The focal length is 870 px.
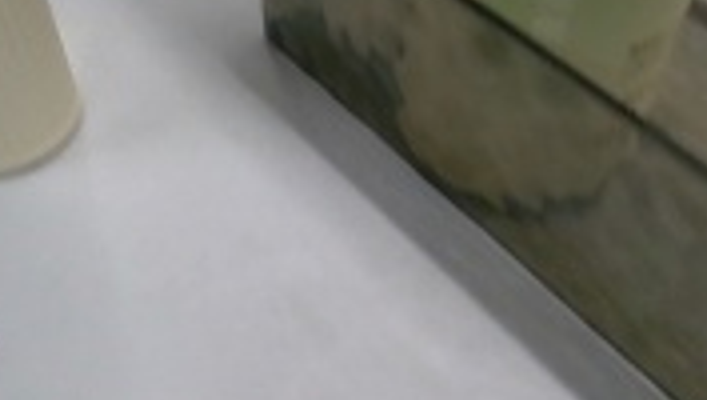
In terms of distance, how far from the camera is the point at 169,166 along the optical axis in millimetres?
292

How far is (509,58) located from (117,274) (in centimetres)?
13.1

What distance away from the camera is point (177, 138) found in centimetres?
30.1

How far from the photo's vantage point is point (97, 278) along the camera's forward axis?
10.31 inches

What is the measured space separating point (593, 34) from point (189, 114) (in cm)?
14.5

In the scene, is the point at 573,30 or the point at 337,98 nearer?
the point at 573,30

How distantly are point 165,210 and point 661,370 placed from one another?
0.16 metres

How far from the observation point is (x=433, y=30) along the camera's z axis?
9.56 inches

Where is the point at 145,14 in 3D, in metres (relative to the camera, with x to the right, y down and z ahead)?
(-0.081, -0.071, 0.345)

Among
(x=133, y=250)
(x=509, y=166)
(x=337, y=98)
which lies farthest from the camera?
(x=337, y=98)

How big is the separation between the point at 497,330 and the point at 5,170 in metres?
0.17

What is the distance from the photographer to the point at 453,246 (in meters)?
0.27

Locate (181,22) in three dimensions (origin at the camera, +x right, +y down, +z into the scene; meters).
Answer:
(-0.066, -0.068, 0.341)

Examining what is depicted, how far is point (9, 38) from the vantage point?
262 millimetres

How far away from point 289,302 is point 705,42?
0.19 metres

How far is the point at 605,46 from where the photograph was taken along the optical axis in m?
0.23

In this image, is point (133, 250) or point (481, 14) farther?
point (133, 250)

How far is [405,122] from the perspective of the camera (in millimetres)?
279

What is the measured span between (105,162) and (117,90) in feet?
0.11

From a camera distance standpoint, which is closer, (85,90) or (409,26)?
(409,26)

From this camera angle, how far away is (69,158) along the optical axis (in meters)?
0.29

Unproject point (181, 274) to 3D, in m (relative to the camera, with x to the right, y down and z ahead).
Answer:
(-0.052, 0.023, 0.263)

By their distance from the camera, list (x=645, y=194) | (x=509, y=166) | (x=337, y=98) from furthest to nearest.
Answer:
(x=337, y=98)
(x=509, y=166)
(x=645, y=194)
